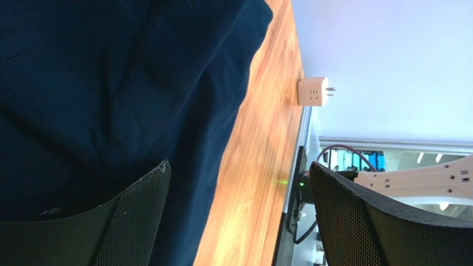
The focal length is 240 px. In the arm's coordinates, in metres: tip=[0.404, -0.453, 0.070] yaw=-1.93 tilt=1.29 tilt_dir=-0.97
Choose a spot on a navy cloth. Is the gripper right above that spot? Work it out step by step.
Navy cloth: at (125, 69)
Spot straight below the gripper: (198, 163)
Gap right in the image ≈ -0.051 m
Gap up in the image ≈ 0.053 m
Image right, in the arm's axes = (cos(yaw), sin(yaw)) = (cos(-1.93), sin(-1.93)) = (-0.352, -0.936)
Image up, in the arm's axes = (-sin(yaw), cos(yaw)) = (0.936, -0.352)
Move = gap right × image right + gap up × image up = -0.051 × (-0.352, -0.936) + 0.053 × (0.936, -0.352) = (0.068, 0.029) m
Goal = tip + move = (0.404, -0.453) + (0.068, 0.029) = (0.472, -0.424) m
Length of the move = √(0.068² + 0.029²) = 0.074 m
Lined up (within 0.02 m)? 0.074 ≥ 0.02, so no
